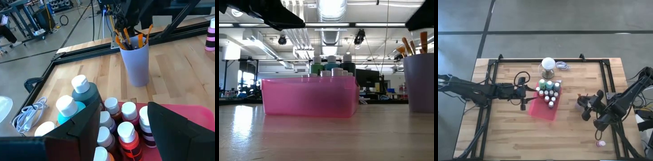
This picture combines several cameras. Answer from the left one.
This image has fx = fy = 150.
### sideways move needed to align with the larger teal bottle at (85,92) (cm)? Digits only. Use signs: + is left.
5.7

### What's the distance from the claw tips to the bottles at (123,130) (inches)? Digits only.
5.2

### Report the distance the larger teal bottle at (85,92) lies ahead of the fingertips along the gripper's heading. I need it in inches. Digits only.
5.5

